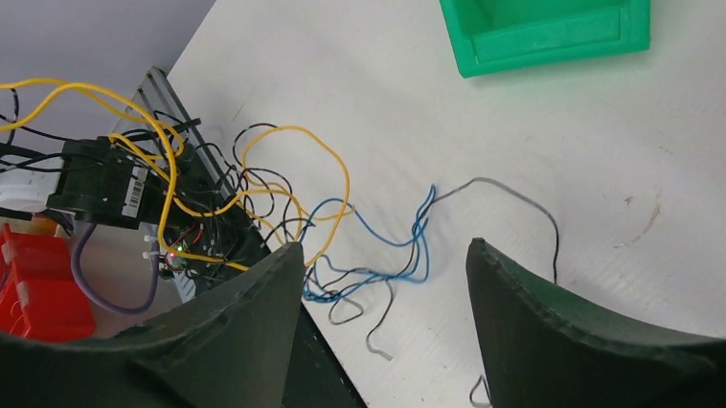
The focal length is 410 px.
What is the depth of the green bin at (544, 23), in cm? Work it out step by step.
Real span ≈ 12.1 cm
Edge pixels: (445, 22), (649, 22)
Apparent span = 649 − 445 = 204 px
Distance from the camera = focal length × real span ÷ apparent span = 410 × 12.1 ÷ 204 = 24.3 cm
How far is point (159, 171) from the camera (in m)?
0.468
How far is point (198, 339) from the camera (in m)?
0.069
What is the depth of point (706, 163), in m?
0.234
